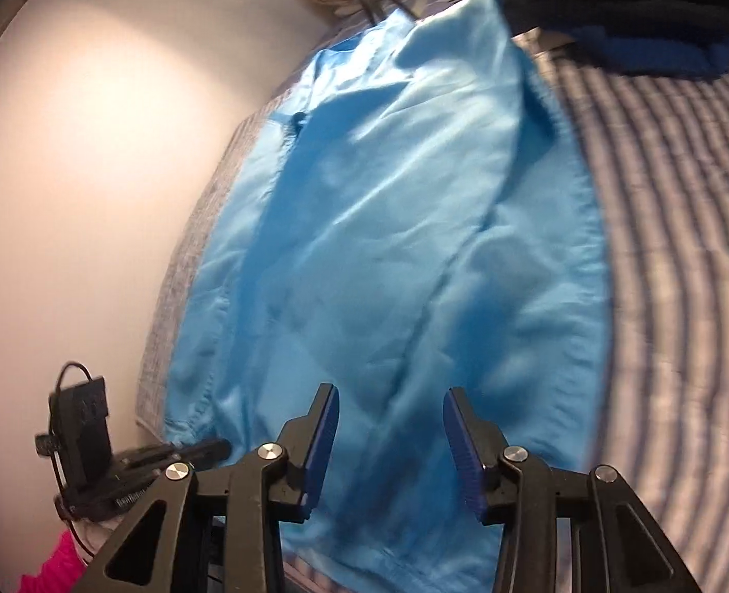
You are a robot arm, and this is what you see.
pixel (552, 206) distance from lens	14.7 cm
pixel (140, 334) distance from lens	46.6 cm
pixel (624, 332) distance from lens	11.5 cm
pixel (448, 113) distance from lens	21.0 cm
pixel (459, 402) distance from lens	10.1 cm
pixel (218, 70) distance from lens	55.8 cm
